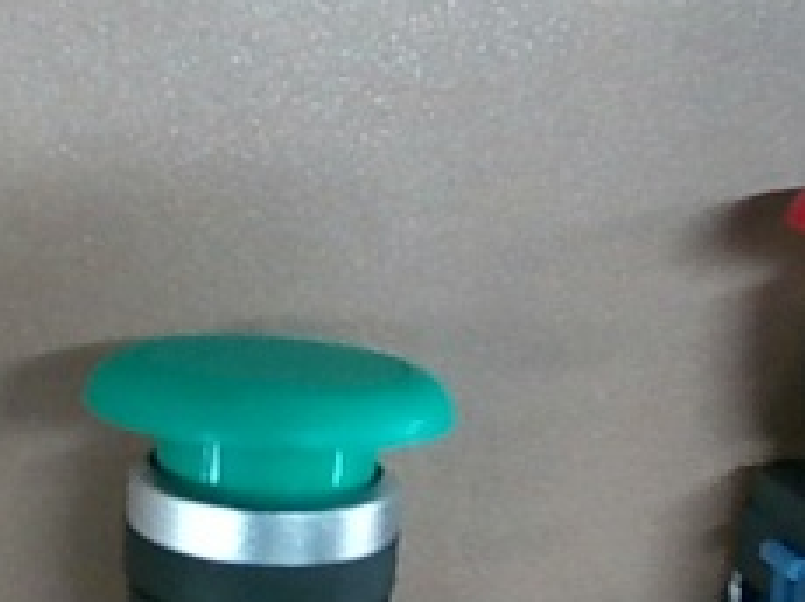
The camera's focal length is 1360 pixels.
the green-capped button near (257, 418) camera distance: 5.2 inches.
